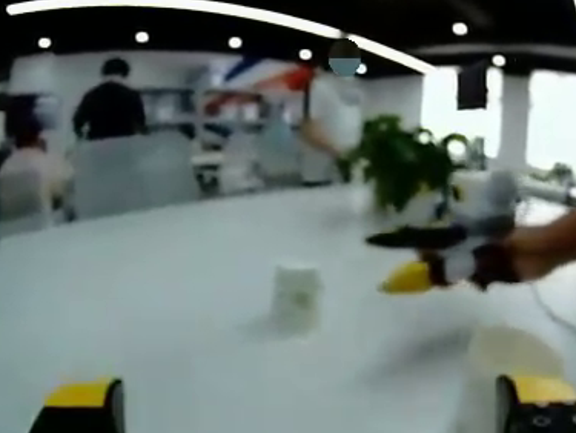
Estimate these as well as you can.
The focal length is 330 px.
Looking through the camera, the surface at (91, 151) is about ninety-five centimetres away.
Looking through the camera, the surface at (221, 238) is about seventy-five centimetres away.
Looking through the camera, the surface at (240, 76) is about five hundred forty-two centimetres away.
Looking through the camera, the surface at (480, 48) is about three hundred seventy-nine centimetres away.
